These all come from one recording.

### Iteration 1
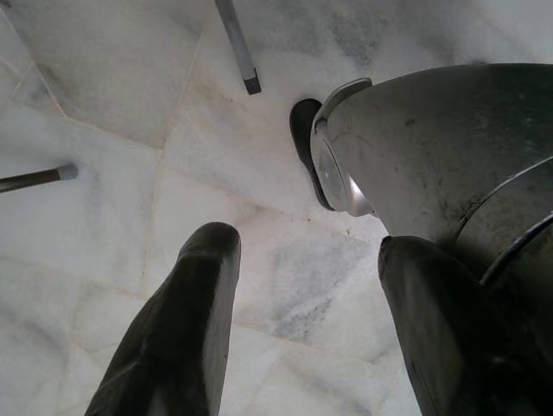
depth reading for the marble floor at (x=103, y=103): 58.6 centimetres

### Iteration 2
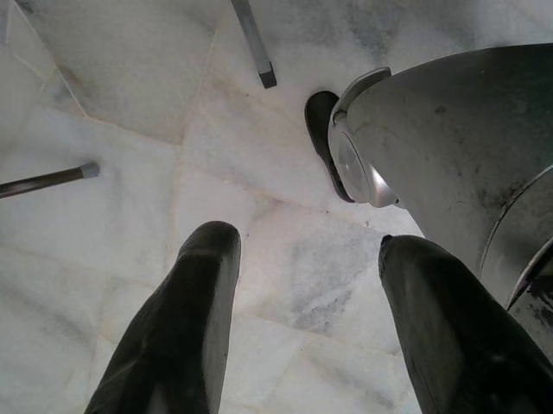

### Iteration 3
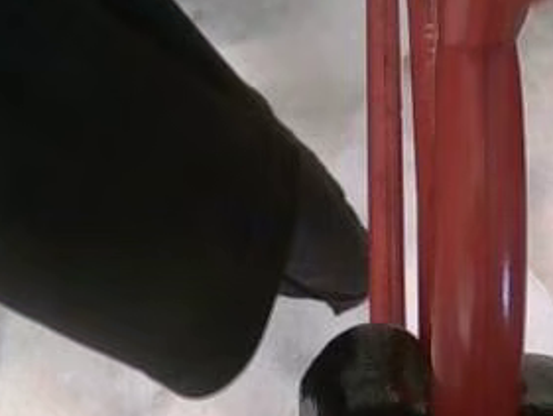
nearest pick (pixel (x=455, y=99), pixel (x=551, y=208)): pixel (x=455, y=99)
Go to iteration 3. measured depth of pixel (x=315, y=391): 7.8 centimetres
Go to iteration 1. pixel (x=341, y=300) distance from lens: 67.1 centimetres
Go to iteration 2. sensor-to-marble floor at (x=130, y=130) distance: 60.4 centimetres
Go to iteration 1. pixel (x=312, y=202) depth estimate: 62.3 centimetres
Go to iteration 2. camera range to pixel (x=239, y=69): 56.8 centimetres
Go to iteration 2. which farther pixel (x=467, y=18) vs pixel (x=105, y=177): pixel (x=105, y=177)
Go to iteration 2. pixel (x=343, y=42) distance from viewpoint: 55.3 centimetres
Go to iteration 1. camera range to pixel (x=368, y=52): 56.2 centimetres
